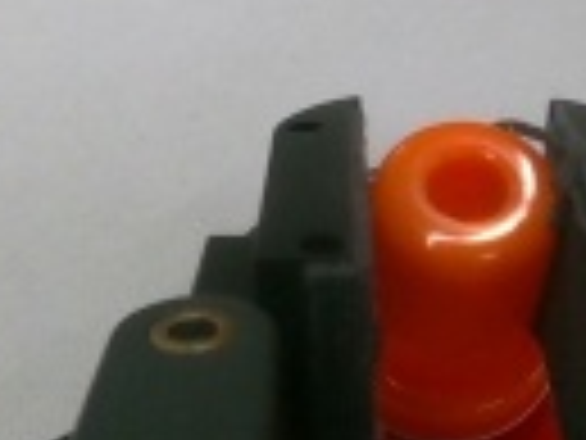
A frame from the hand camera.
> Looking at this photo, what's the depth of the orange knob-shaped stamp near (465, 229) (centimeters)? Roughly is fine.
9
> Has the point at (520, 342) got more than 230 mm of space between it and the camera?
no
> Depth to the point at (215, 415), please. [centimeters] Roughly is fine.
6
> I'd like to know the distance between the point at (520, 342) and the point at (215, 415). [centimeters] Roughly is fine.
4
